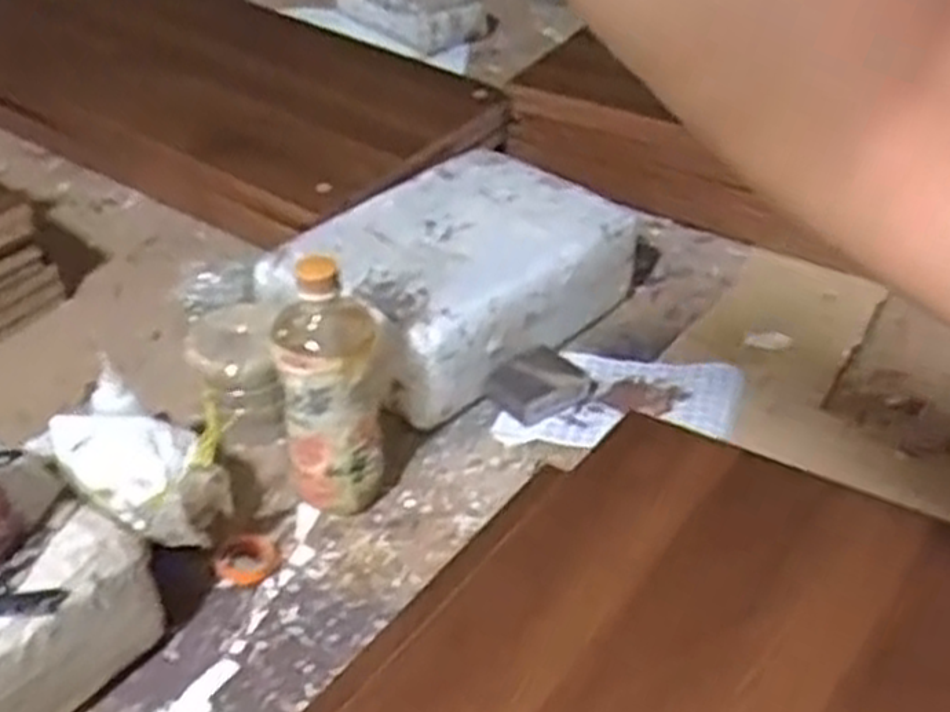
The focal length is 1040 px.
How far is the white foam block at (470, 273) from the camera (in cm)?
93.7
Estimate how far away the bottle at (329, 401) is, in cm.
74.9
